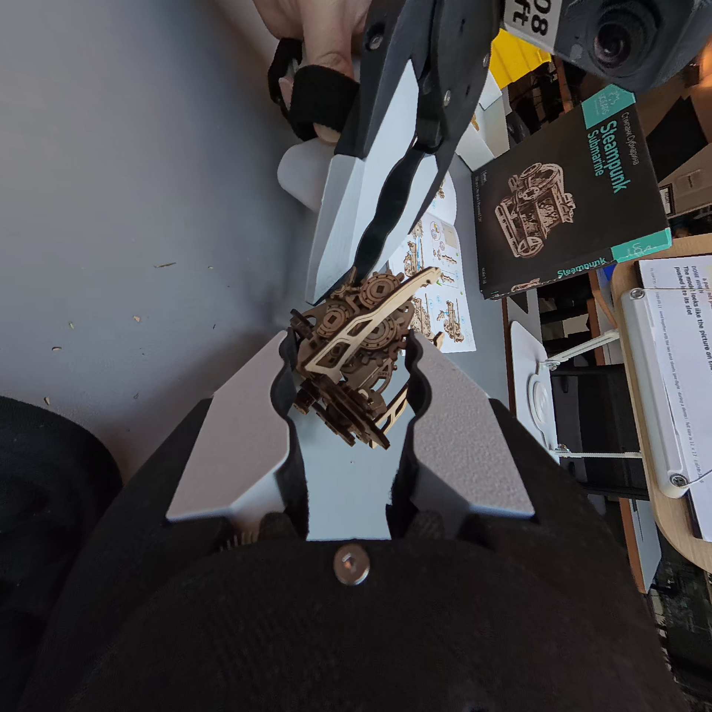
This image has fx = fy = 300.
Operator: Does the surface at (360, 31) or the surface at (686, 45) sit farther from the camera?
A. the surface at (360, 31) B. the surface at (686, 45)
Robot: A.
Operator: Does the surface at (686, 571) or the surface at (346, 154) sit farther from the camera?
A. the surface at (686, 571) B. the surface at (346, 154)
Robot: A.
Operator: Does the surface at (615, 149) or the surface at (105, 55) sit farther from the camera?
A. the surface at (615, 149) B. the surface at (105, 55)
Robot: A.
Operator: I'd like the distance from the camera to the surface at (182, 244).
A. 14.5 centimeters B. 28.4 centimeters C. 56.0 centimeters D. 110.2 centimeters
Robot: A.
Operator: Based on this photo, what's the distance between the surface at (686, 45) and the surface at (182, 244)?
A. 20.8 centimeters B. 5.4 centimeters C. 40.8 centimeters D. 10.6 centimeters
Robot: A.
Operator: Distance from the surface at (346, 154) to the surface at (360, 31)?
A. 15.5 centimeters B. 22.3 centimeters C. 7.5 centimeters D. 10.8 centimeters
Robot: C.
Operator: What's the distance between the surface at (615, 149) and the surface at (686, 571)?
A. 656.6 centimeters B. 314.4 centimeters
Robot: A.
